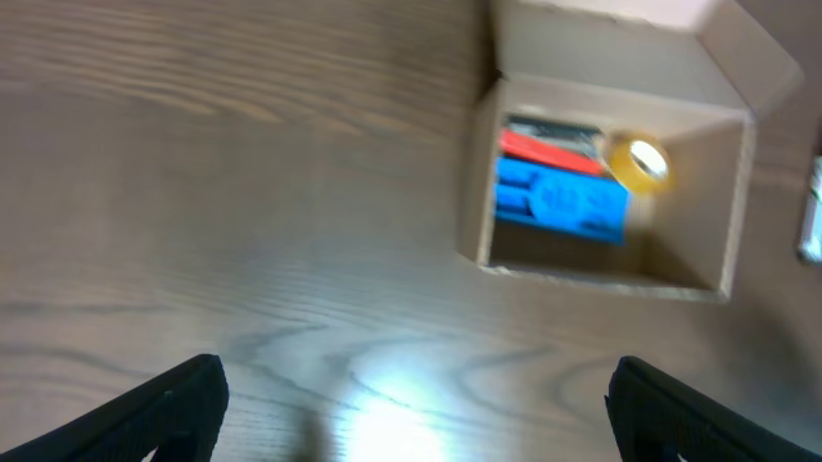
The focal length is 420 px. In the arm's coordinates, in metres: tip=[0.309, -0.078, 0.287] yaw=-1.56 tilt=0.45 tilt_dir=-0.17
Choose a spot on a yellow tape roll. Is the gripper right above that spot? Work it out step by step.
Yellow tape roll: at (637, 158)
Where the gripper would land: (385, 262)
Offset right in the picture ≈ 0.228 m
Offset up in the picture ≈ 0.099 m
Picture right, in the arm's axes = (cos(yaw), sin(yaw)) = (cos(-1.56), sin(-1.56)) = (0.011, -1.000)
Picture up, in the arm's axes = (-sin(yaw), cos(yaw)) = (1.000, 0.011)
Move = offset right * picture right + offset up * picture up = 0.228 * (0.011, -1.000) + 0.099 * (1.000, 0.011) = (0.102, -0.227) m
Target = tip + move = (0.309, -0.078) + (0.102, -0.227) = (0.411, -0.305) m
Length of the move = sqrt(0.102^2 + (-0.227)^2) = 0.249 m
Lined up (within 0.02 m)? 0.249 >= 0.02, so no
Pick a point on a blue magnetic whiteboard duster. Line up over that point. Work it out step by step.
Blue magnetic whiteboard duster: at (555, 199)
Where the gripper would land: (385, 262)
Offset right in the picture ≈ 0.150 m
Offset up in the picture ≈ 0.059 m
Picture right, in the arm's axes = (cos(yaw), sin(yaw)) = (cos(-1.56), sin(-1.56)) = (0.011, -1.000)
Picture up, in the arm's axes = (-sin(yaw), cos(yaw)) = (1.000, 0.011)
Move = offset right * picture right + offset up * picture up = 0.150 * (0.011, -1.000) + 0.059 * (1.000, 0.011) = (0.061, -0.149) m
Target = tip + move = (0.309, -0.078) + (0.061, -0.149) = (0.370, -0.227) m
Length of the move = sqrt(0.061^2 + (-0.149)^2) = 0.161 m
Lined up to begin with (within 0.02 m)? 0.161 >= 0.02, so no
